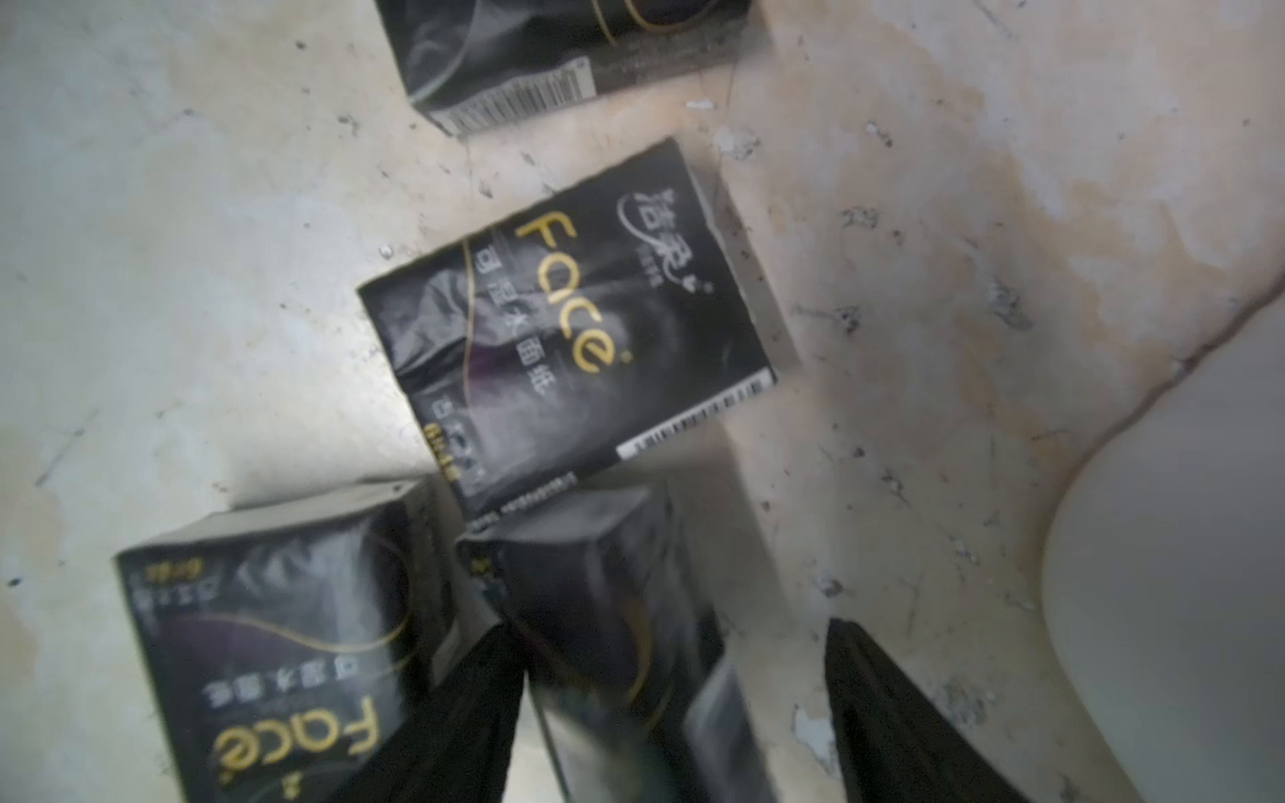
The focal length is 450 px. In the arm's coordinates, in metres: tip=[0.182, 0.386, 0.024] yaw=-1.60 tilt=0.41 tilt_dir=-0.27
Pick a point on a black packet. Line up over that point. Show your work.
Black packet: at (569, 338)
Where the gripper would land: (659, 650)
Offset right in the picture: about -0.017 m
Offset up in the picture: about 0.061 m
Picture right, in the arm's axes = (cos(yaw), sin(yaw)) = (cos(-1.60), sin(-1.60)) = (-0.029, -1.000)
Picture up, in the arm's axes = (-sin(yaw), cos(yaw)) = (1.000, -0.029)
Move = offset right * picture right + offset up * picture up = -0.017 * (-0.029, -1.000) + 0.061 * (1.000, -0.029) = (0.061, 0.015) m
Target = tip + move = (0.182, 0.386) + (0.061, 0.015) = (0.243, 0.401) m
Distance to move = sqrt(0.061^2 + 0.015^2) = 0.063 m
Already lined up (within 0.02 m)? 0.063 >= 0.02, so no
